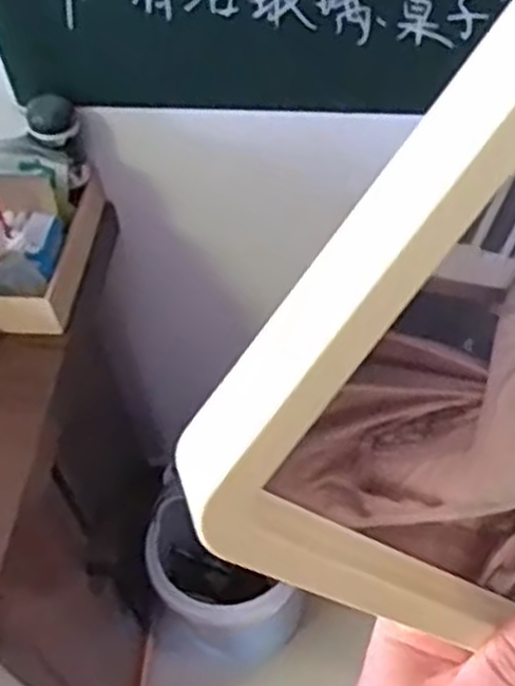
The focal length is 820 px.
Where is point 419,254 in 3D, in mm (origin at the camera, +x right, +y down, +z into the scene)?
(38, -20, 187)

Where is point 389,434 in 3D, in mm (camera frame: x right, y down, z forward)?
(39, 26, 231)

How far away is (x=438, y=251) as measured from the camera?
188mm

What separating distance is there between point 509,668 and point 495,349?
0.106 metres

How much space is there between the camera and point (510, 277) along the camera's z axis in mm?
216

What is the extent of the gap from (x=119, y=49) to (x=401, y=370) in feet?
2.553

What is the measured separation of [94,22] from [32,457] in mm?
448

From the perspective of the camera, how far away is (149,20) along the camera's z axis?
2.891ft

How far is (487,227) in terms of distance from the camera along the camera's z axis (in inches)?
8.15

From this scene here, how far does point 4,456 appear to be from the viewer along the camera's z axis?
85.8 cm

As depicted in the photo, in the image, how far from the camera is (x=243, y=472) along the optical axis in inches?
8.00

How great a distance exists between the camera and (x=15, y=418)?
88.8 centimetres

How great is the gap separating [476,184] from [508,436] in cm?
9.2

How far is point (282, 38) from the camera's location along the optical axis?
882 mm

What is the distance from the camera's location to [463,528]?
0.840ft

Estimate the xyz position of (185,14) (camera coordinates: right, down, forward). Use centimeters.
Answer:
(-6.9, -33.7, 87.3)

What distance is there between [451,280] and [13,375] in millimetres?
771
